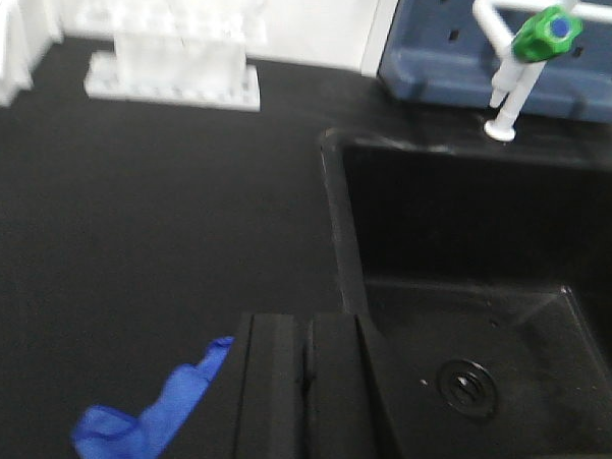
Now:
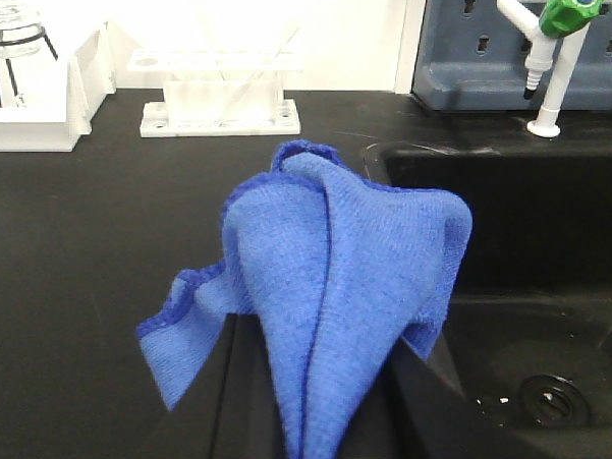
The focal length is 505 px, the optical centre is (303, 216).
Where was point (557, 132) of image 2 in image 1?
[512, 136]
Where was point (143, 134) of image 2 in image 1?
[89, 94]
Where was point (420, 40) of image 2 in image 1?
[392, 21]
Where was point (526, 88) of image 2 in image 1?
[488, 106]
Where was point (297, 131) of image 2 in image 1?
[257, 108]
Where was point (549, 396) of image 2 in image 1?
[463, 381]
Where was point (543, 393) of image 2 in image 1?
[458, 377]
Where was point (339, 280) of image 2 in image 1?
out of view
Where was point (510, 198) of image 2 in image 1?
[457, 197]
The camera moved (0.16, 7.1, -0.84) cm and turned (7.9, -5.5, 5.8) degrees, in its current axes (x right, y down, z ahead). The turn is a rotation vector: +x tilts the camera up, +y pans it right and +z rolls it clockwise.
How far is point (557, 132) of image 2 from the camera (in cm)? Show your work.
Same point in image 1: (512, 136)
Lens distortion: small
Without the rotation = (512, 136) rotated by (-7.9, 5.5, -5.8) degrees = (561, 181)
Shift in y = 181 − 132 = 49 px
Pixels from centre = 181 − 216 = -35 px
Depth = (focal length × move down − pixels from centre × move ahead) ÷ shift = (505 × 7.1 − (-35) × (-0.84)) ÷ 49 = (3585.5 − 29.4) ÷ 49 = 3556.1 ÷ 49 = 72.6 cm
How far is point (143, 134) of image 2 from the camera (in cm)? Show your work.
Same point in image 1: (89, 94)
Lens distortion: small
Without the rotation = (89, 94) rotated by (-7.9, 5.5, -5.8) degrees = (141, 187)
Shift in y = 187 − 134 = 53 px
Pixels from centre = 187 − 216 = -29 px
Depth = (focal length × move down − pixels from centre × move ahead) ÷ shift = (505 × 7.1 − (-29) × (-0.84)) ÷ 53 = (3585.5 − 24.36) ÷ 53 = 3561.14 ÷ 53 = 67.2 cm
